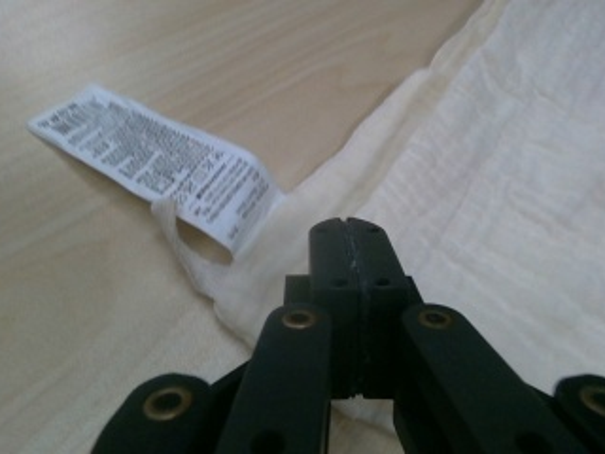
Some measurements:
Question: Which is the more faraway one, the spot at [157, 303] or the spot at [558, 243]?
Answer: the spot at [558, 243]

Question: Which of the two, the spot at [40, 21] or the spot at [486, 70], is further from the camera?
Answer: the spot at [486, 70]

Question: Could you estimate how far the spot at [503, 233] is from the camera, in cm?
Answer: approx. 15 cm

